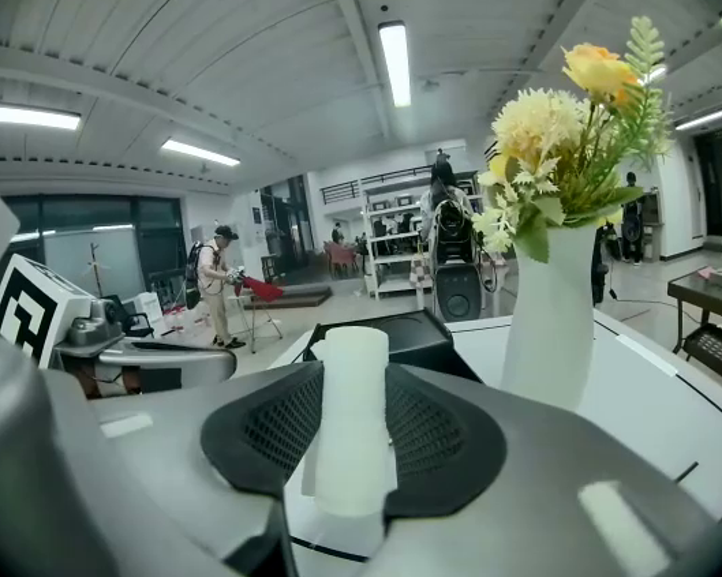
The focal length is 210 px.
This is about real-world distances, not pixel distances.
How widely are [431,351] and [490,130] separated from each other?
4.404m

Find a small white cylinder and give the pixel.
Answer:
(354,433)

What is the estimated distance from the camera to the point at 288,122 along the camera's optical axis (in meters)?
2.275

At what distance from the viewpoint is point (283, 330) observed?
2783 mm

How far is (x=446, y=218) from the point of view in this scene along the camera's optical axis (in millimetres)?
1322

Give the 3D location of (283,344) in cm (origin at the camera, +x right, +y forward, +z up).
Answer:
(-92.9, 236.4, -68.4)

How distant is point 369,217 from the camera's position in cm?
321.5

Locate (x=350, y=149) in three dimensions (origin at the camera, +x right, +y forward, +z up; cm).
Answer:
(-20.5, 341.3, 265.9)

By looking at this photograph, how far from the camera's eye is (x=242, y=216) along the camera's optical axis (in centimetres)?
431.5

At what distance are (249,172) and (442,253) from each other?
14.236 feet

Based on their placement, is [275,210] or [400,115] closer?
[400,115]

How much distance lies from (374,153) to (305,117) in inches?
60.41

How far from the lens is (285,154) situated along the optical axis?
10.762ft

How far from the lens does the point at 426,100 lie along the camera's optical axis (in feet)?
7.056

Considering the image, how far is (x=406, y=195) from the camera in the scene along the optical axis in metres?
3.006

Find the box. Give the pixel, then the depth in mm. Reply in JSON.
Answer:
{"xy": [403, 332], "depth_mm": 365}

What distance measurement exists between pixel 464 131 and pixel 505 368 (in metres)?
4.328

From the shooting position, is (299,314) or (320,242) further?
(320,242)

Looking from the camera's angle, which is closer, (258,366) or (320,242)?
(258,366)
